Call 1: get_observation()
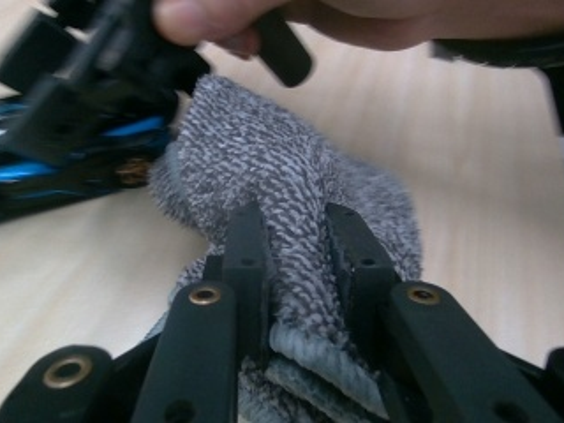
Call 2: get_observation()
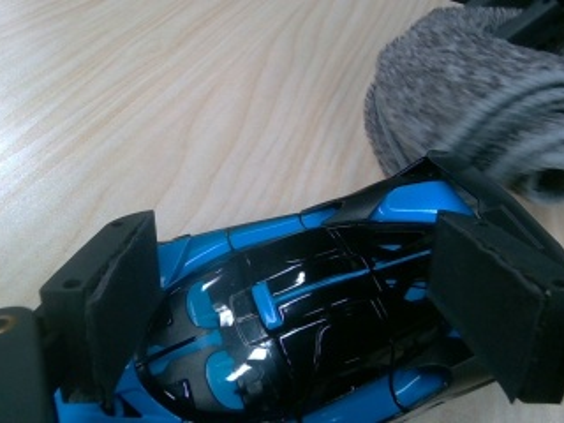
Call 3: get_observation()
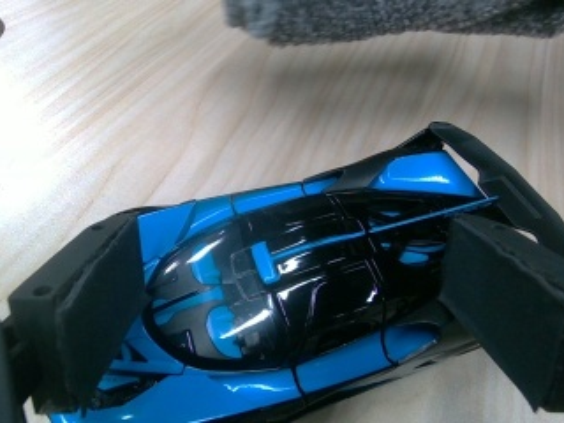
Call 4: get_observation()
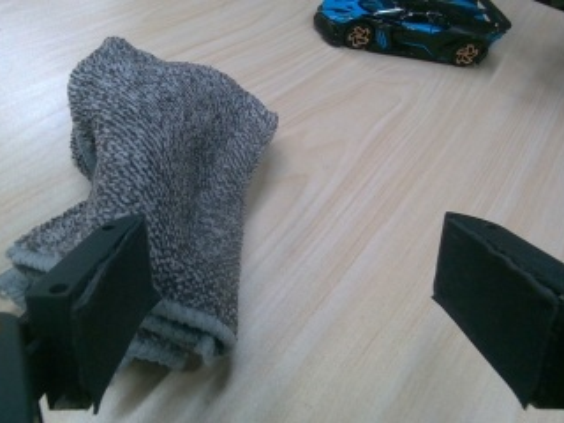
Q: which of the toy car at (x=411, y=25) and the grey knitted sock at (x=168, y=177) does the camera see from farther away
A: The toy car
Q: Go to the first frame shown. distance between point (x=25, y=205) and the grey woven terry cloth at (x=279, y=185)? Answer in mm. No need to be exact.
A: 132 millimeters
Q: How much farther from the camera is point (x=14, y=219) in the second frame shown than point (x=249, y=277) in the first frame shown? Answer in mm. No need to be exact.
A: 60 millimeters
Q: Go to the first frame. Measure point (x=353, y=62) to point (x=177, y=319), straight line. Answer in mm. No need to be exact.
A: 292 millimeters
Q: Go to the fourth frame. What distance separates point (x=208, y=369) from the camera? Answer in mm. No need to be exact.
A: 143 millimeters
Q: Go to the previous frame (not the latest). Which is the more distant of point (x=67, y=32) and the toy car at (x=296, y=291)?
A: Point (x=67, y=32)
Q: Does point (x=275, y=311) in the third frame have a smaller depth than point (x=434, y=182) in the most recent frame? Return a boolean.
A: True
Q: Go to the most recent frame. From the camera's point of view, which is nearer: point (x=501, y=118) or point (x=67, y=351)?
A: Point (x=67, y=351)
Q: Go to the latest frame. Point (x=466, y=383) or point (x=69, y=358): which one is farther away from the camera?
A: Point (x=466, y=383)
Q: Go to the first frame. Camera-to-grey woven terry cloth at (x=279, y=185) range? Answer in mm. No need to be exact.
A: 99 millimeters
